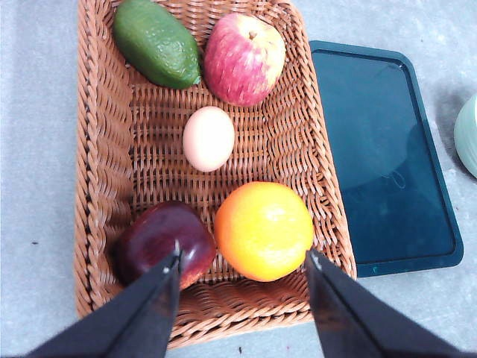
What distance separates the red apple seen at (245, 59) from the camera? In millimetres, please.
The red apple seen at (245, 59) sits about 277mm away.
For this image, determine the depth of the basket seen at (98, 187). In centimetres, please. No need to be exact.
It's 23cm away.
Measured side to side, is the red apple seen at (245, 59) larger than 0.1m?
no
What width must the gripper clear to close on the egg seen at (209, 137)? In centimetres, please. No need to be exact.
The egg seen at (209, 137): about 4cm.
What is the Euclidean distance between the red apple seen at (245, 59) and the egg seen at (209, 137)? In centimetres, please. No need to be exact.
~7cm
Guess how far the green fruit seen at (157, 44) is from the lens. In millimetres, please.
Depth: 276mm.
